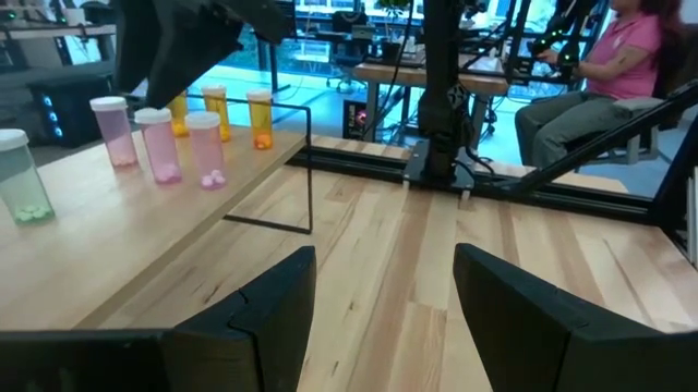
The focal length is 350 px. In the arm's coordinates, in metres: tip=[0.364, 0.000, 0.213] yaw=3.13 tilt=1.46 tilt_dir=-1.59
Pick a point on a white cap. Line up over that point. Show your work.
White cap: at (107, 103)
Where the gripper would land: below the picture
Error right in the picture ≈ -0.225 m
Error up in the picture ≈ 0.218 m
Picture right, in the arm's axes = (cos(yaw), sin(yaw)) = (cos(3.13), sin(3.13)) = (-1.000, 0.012)
Picture up, in the arm's axes = (-sin(yaw), cos(yaw)) = (-0.012, -1.000)
Move = error right × picture right + error up × picture up = -0.225 × (-1.000, 0.012) + 0.218 × (-0.012, -1.000) = (0.222, -0.221) m
New position = tip + move = (0.364, 0.000) + (0.222, -0.221) = (0.586, -0.221) m
Distance to move = √(0.222² + (-0.221)²) = 0.313 m
Lined up before the move (within 0.02 m)? 0.313 ≥ 0.02, so no
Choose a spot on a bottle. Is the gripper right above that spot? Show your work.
Bottle: at (154, 119)
Where the gripper would land: below the picture
Error right in the picture ≈ -0.171 m
Error up in the picture ≈ 0.193 m
Picture right, in the arm's axes = (cos(yaw), sin(yaw)) = (cos(3.13), sin(3.13)) = (-1.000, 0.012)
Picture up, in the arm's axes = (-sin(yaw), cos(yaw)) = (-0.012, -1.000)
Move = error right × picture right + error up × picture up = -0.171 × (-1.000, 0.012) + 0.193 × (-0.012, -1.000) = (0.169, -0.195) m
New position = tip + move = (0.364, 0.000) + (0.169, -0.195) = (0.533, -0.195) m
Distance to move = √(0.169² + (-0.195)²) = 0.258 m
Lined up (within 0.02 m)? 0.258 ≥ 0.02, so no
